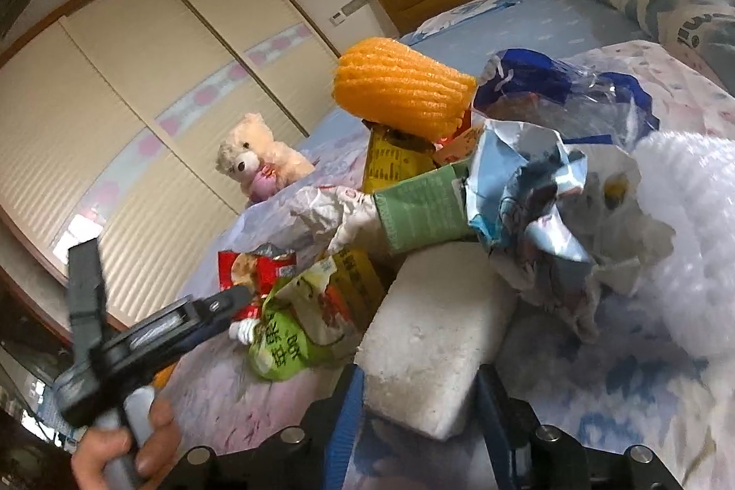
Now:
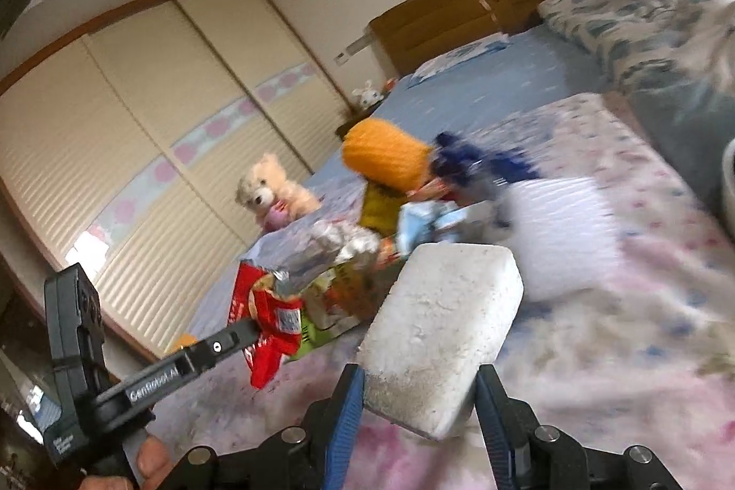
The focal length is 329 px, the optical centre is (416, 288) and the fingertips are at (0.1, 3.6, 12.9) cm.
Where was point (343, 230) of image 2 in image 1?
[339, 199]
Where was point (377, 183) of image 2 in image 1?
[388, 129]
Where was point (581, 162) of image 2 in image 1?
[677, 117]
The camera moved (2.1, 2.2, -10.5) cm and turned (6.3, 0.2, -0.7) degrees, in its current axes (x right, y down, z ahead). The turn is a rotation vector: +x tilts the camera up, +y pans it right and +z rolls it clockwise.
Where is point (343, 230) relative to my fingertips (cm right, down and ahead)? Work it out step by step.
Match in image 1: (339, 199)
Lens distortion: small
Without the rotation = (339, 199) rotated by (-6.3, -0.2, 0.7) degrees = (340, 236)
Disparity in y = 236 - 230 = 6 px, too small to triangulate
Depth by eye ~ 29.8 cm
Right of the camera ~ -6.8 cm
Down from the camera ~ -5.4 cm
From the fingertips = (right, down, depth) - fingertips = (-6.8, -5.4, 29.8) - (0.1, 3.6, 12.9) = (-6.9, -9.0, 16.9) cm
Is that point where the fingertips would close? no
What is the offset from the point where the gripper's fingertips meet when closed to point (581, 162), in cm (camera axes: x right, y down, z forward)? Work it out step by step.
Match in image 1: (677, 117)
Lens distortion: too large to triangulate
Depth by eye ~ 25.6 cm
Right of the camera ~ 14.9 cm
Down from the camera ~ -11.5 cm
From the fingertips = (right, down, depth) - fingertips = (14.9, -11.5, 25.6) - (0.1, 3.6, 12.9) = (14.8, -15.1, 12.7) cm
Is that point where the fingertips would close? no
